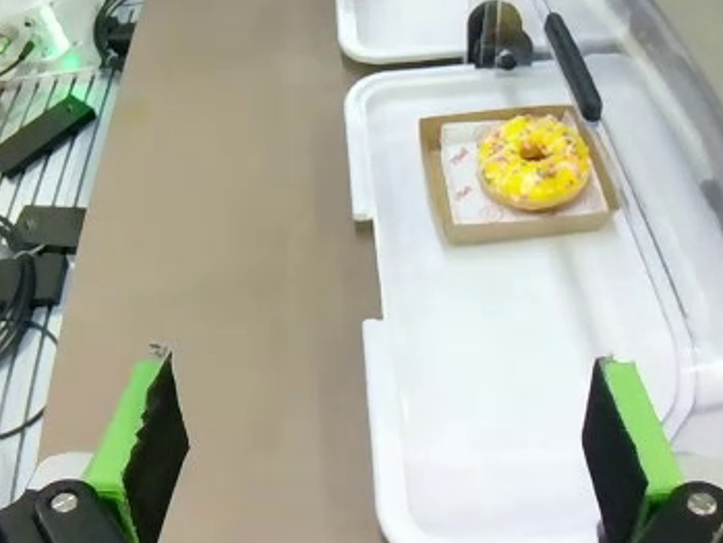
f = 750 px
(1) After turning this image 90 degrees to the right, is the cardboard tray at 552,222 in the top or bottom half?
(A) bottom
(B) top
Solution: (A) bottom
(2) If a hook dragged the yellow donut horizontally until it lined up with the picture's centre, would it move right or left?
(A) left
(B) right
Solution: (A) left
